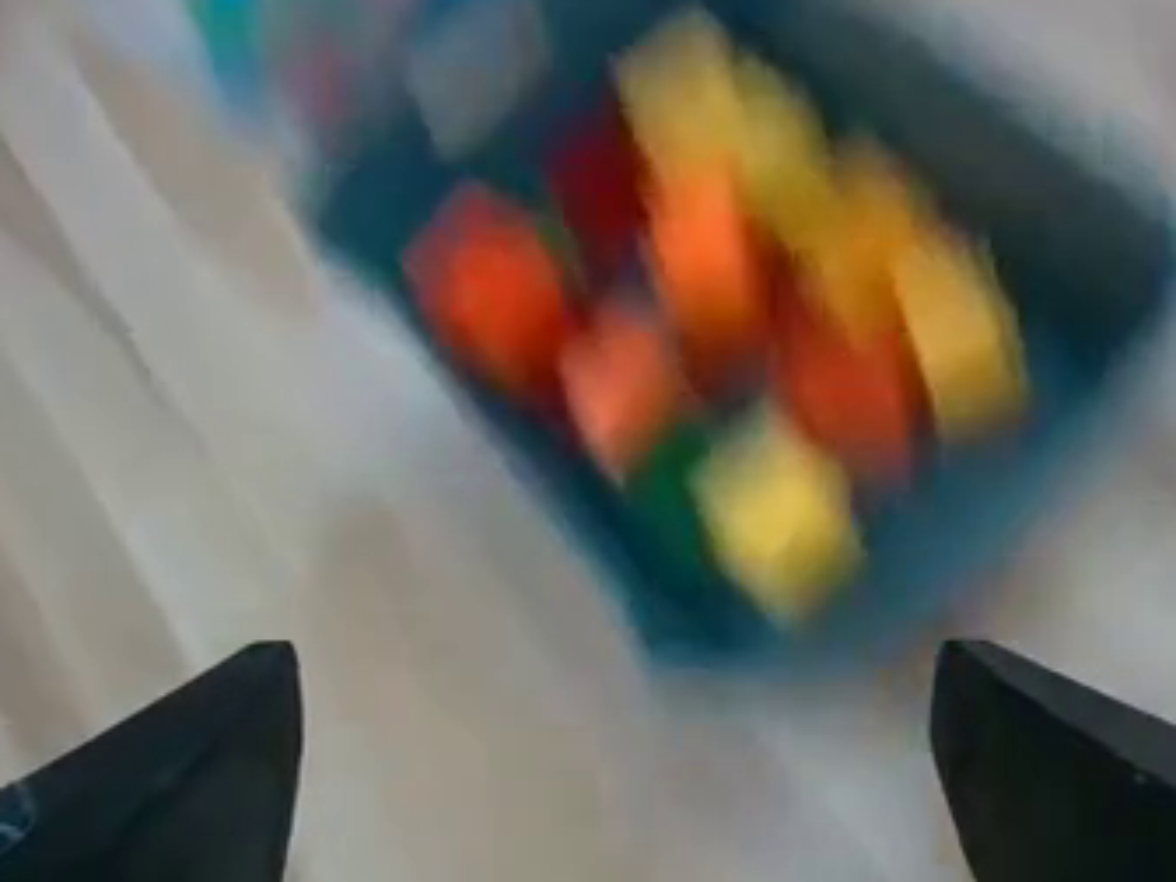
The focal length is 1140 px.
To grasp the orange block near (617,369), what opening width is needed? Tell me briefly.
3.5 cm or so.
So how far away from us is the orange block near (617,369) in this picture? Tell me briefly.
31.6 cm.
